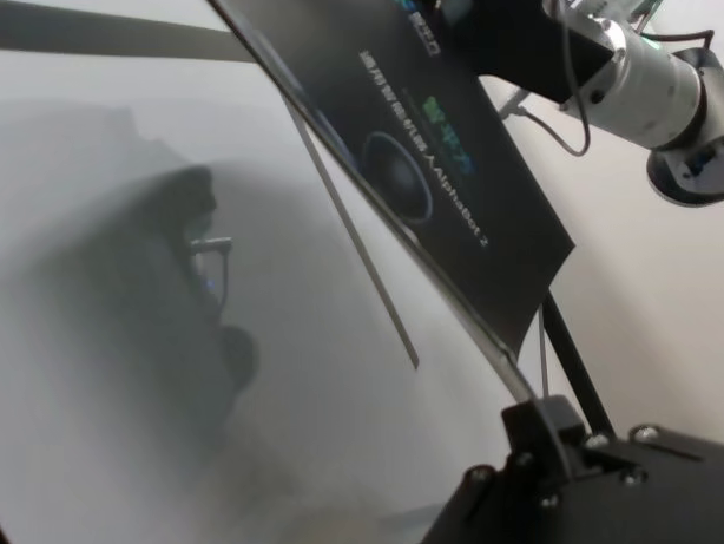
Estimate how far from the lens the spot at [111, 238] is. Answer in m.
About 0.205 metres.
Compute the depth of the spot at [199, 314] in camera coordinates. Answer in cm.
Its depth is about 23.1 centimetres.
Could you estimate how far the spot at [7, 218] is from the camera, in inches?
6.8 inches or so.
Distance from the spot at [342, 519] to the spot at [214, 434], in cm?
7.8 centimetres or so.
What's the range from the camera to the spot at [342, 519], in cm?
The camera is 26.5 centimetres from the spot at [342, 519].
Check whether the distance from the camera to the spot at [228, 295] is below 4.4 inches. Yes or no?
no
